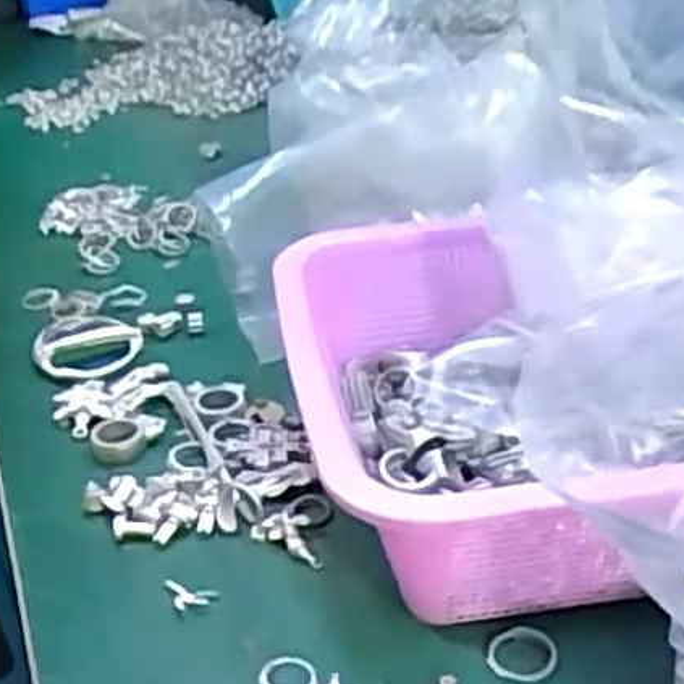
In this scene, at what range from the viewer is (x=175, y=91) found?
3.072 ft

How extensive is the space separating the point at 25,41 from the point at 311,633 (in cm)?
97.3

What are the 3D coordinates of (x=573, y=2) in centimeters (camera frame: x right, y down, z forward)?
(13.0, -19.0, 61.9)

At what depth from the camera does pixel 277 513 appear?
0.447 m

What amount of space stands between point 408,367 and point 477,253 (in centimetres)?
7.5

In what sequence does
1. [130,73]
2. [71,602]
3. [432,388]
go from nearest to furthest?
1. [71,602]
2. [432,388]
3. [130,73]

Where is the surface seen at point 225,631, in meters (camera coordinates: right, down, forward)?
(-0.044, 0.109, 0.396)

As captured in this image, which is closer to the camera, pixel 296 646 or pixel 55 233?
pixel 296 646

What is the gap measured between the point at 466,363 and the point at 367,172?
0.177 metres

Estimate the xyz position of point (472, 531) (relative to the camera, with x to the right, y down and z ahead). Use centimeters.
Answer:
(4.1, 5.9, 33.2)

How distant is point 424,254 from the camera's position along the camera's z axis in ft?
1.690

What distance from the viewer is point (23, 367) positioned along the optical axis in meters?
0.571

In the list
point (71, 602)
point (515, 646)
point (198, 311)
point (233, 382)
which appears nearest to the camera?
point (515, 646)

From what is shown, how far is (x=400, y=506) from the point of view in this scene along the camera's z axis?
1.072 feet

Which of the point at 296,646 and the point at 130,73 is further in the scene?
the point at 130,73

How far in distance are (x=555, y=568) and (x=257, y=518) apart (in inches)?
5.33

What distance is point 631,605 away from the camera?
1.282 feet

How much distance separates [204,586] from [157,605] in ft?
0.065

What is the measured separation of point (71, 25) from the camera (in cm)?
115.9

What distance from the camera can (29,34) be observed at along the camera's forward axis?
117.4 centimetres

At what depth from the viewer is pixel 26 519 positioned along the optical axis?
463 mm

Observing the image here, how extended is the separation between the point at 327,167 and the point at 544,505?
0.312 meters

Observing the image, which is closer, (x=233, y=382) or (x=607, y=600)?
(x=607, y=600)
